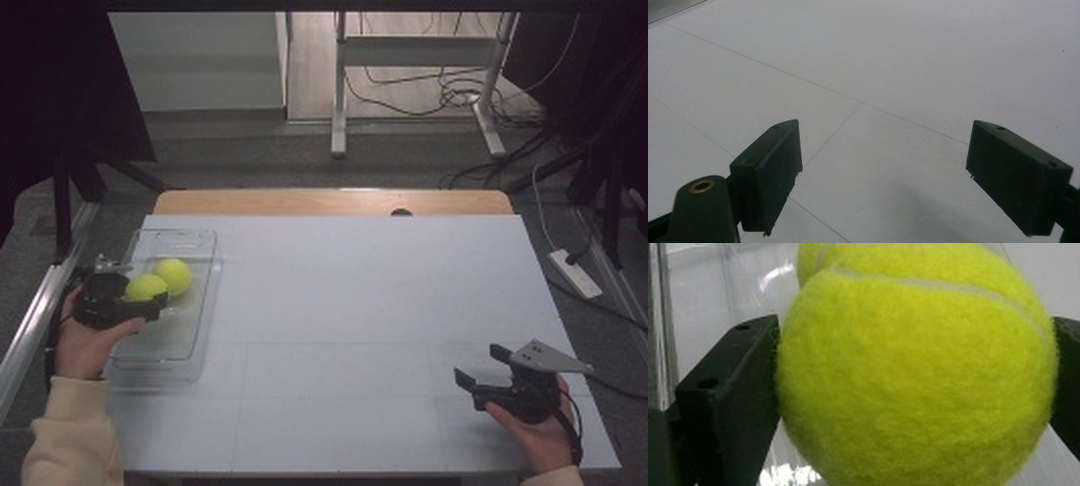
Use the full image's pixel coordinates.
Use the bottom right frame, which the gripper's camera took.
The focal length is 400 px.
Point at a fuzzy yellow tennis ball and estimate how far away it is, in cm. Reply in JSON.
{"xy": [915, 374], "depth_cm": 8.0}
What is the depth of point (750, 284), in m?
0.217
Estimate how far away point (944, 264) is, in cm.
8.6
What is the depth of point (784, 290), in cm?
21.5
